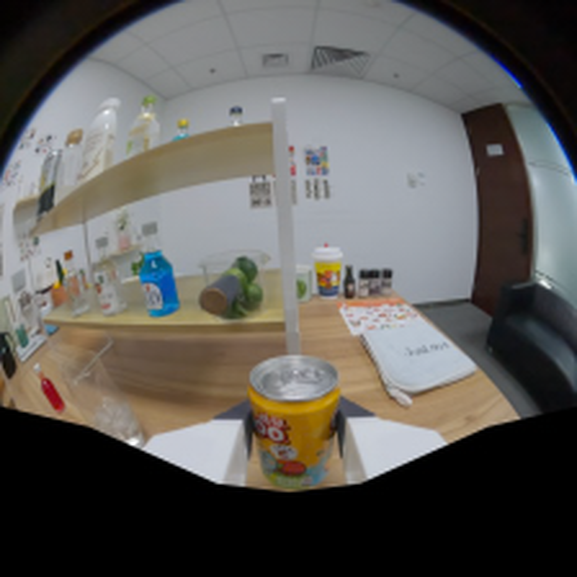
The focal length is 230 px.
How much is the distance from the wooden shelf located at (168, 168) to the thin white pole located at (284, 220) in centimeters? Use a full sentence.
The thin white pole located at (284, 220) lies at a distance from the wooden shelf located at (168, 168) of about 15.6 cm.
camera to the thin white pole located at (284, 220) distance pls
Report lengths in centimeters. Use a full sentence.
The distance between the lens and the thin white pole located at (284, 220) is 16.2 cm.
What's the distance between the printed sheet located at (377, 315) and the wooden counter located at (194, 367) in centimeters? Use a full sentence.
As the crow flies, the printed sheet located at (377, 315) to the wooden counter located at (194, 367) is 43.6 cm.
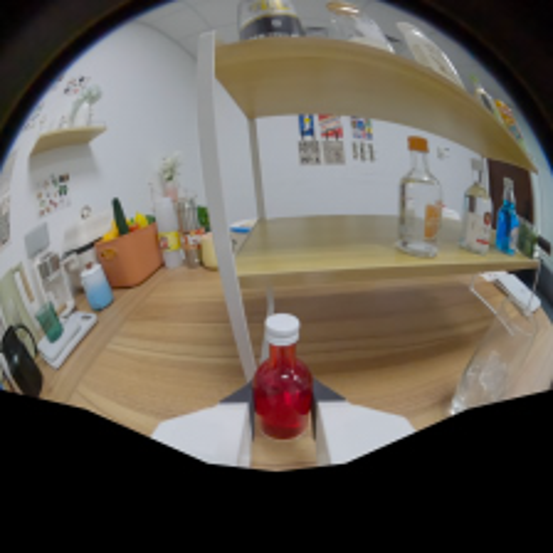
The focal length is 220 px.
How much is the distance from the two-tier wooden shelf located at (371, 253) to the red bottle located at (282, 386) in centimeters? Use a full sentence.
The red bottle located at (282, 386) lies at a distance from the two-tier wooden shelf located at (371, 253) of about 11.7 cm.
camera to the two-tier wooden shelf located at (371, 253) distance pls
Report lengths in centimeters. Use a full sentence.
The distance between the lens and the two-tier wooden shelf located at (371, 253) is 15.6 cm.
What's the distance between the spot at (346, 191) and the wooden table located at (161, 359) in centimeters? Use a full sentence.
As the crow flies, the spot at (346, 191) to the wooden table located at (161, 359) is 192.7 cm.
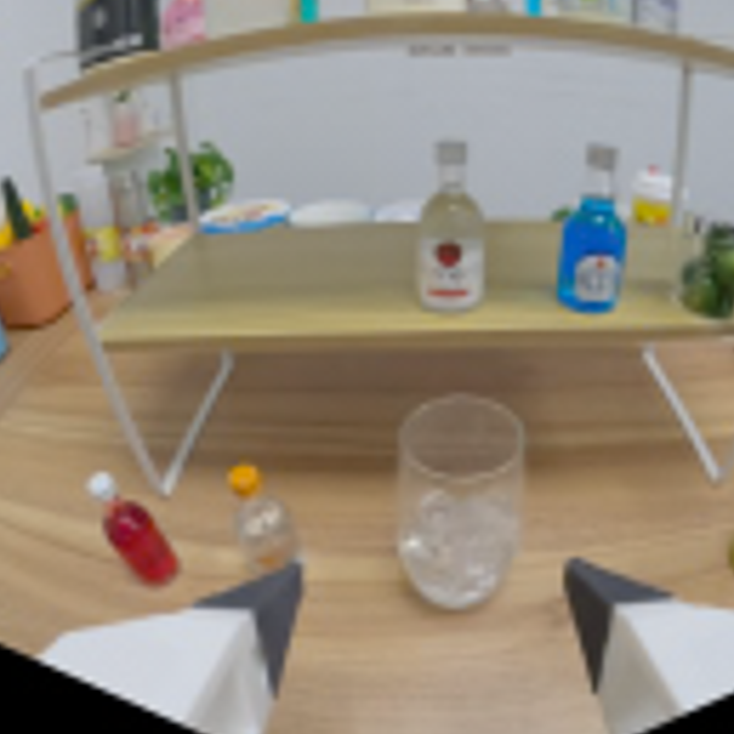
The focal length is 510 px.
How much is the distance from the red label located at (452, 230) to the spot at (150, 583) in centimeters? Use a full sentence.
The spot at (150, 583) lies at a distance from the red label located at (452, 230) of about 31.6 cm.
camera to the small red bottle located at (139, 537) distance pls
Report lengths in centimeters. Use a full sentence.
The distance between the lens and the small red bottle located at (139, 537) is 29.2 cm.
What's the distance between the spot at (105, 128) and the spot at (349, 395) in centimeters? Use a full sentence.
As the crow flies, the spot at (105, 128) to the spot at (349, 395) is 131.8 cm.
